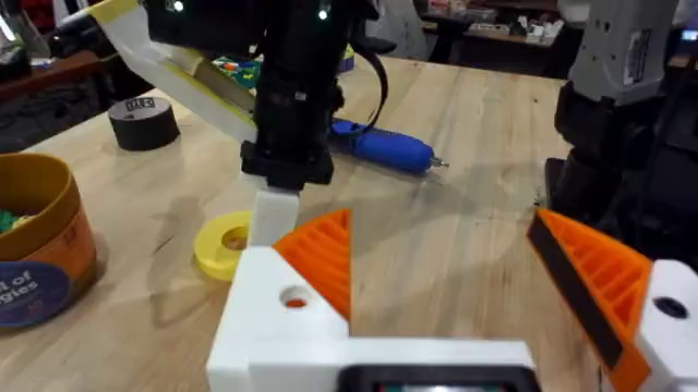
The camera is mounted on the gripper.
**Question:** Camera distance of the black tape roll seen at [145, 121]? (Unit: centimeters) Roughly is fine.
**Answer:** 56cm or so.

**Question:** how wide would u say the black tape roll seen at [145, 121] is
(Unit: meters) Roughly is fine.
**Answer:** Just about 0.08m.

